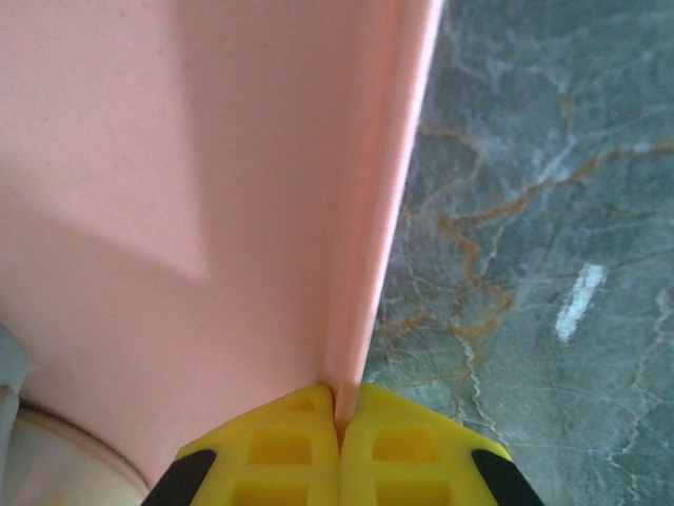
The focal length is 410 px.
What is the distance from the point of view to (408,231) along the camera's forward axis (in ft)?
0.206

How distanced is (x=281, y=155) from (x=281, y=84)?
10 millimetres

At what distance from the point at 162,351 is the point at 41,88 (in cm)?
6.7

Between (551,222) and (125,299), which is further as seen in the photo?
(125,299)

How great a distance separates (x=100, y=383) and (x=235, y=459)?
0.308ft

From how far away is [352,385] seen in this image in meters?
0.077

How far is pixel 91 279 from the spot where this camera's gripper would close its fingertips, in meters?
0.065

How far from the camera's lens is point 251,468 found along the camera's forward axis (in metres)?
0.059

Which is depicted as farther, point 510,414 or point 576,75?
point 510,414

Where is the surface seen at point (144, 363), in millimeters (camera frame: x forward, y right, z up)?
(114, -55, -32)

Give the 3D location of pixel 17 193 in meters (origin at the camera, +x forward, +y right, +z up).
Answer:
(0.084, -0.066, 0.011)

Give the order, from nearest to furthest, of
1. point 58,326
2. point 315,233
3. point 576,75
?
point 576,75 → point 315,233 → point 58,326

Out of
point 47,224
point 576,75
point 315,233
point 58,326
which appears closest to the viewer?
point 576,75

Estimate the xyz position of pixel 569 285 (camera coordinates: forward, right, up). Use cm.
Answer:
(6.0, 3.4, -0.5)

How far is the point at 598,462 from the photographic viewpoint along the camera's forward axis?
0.083m

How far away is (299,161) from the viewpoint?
0.060m

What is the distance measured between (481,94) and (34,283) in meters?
0.115

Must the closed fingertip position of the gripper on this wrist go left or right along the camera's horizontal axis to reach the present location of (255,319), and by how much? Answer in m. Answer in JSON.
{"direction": "left", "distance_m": 0.018}

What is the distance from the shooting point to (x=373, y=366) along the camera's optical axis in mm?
85

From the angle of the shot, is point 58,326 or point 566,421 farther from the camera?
point 58,326

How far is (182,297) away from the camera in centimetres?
8.9

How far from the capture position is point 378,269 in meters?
0.063

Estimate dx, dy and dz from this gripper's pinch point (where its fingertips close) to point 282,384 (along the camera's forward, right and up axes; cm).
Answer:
(0.5, -1.4, 0.3)

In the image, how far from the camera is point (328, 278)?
7.2 cm

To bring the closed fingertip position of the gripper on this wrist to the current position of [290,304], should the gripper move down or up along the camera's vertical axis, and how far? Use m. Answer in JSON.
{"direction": "up", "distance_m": 0.025}

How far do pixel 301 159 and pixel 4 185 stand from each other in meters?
0.067
